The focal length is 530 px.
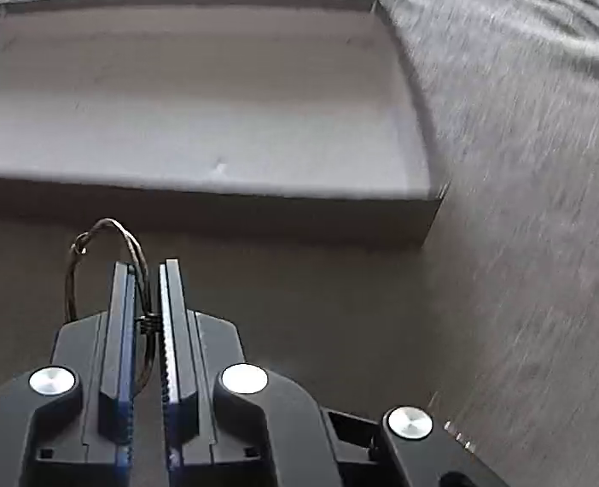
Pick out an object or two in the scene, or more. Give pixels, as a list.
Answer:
- thin wire bangle (101, 255)

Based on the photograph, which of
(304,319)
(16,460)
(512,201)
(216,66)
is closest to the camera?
(16,460)

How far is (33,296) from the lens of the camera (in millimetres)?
212

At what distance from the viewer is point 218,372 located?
9.1 centimetres

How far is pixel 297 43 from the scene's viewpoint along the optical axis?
355 mm

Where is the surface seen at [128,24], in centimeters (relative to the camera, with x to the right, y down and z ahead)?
(-12.1, -16.1, 34.7)

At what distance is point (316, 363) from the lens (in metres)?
0.21

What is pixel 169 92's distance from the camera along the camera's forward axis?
0.31 metres

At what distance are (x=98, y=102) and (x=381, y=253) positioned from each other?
0.20 meters

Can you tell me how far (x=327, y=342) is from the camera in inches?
8.46

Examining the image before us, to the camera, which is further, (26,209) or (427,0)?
(427,0)

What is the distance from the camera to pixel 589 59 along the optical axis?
14.32 inches

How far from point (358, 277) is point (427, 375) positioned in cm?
5.5

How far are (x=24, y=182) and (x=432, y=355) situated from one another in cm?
19.4

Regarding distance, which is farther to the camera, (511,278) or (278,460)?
(511,278)

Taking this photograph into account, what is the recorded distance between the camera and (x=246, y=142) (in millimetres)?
287

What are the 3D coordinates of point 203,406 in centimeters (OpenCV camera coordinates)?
(-1.4, 2.7, 8.3)

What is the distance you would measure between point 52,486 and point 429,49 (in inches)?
14.29
